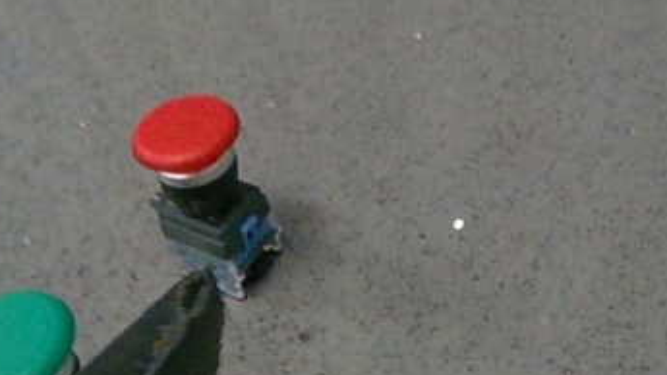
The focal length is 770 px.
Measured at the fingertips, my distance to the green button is 15.6 cm.
